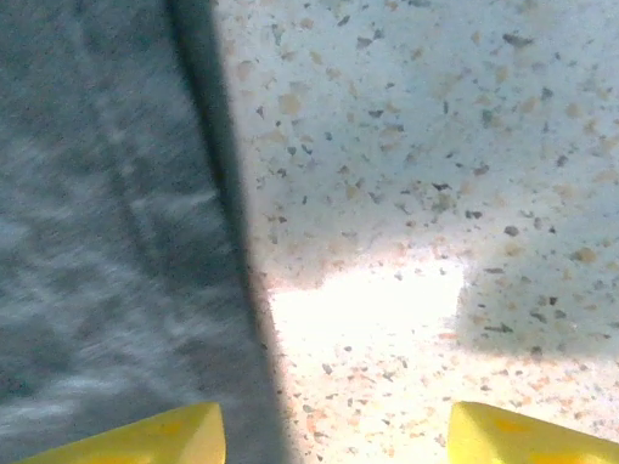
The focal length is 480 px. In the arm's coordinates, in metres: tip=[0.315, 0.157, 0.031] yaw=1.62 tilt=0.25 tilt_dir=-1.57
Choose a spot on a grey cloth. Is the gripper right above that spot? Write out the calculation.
Grey cloth: at (95, 311)
Going straight down, the gripper lands at: (357, 356)
Gap right in the picture ≈ -0.072 m
Gap up in the picture ≈ 0.002 m
Picture right, in the arm's axes = (cos(yaw), sin(yaw)) = (cos(1.62), sin(1.62)) = (-0.049, 0.999)
Picture up, in the arm's axes = (-sin(yaw), cos(yaw)) = (-0.999, -0.049)
Move = gap right · picture right + gap up · picture up = -0.072 · (-0.049, 0.999) + 0.002 · (-0.999, -0.049) = (0.002, -0.072) m
Target = tip + move = (0.315, 0.157) + (0.002, -0.072) = (0.317, 0.085) m
Length of the move = √(0.002² + (-0.072)²) = 0.072 m
Lined up (within 0.02 m)? 0.072 ≥ 0.02, so no
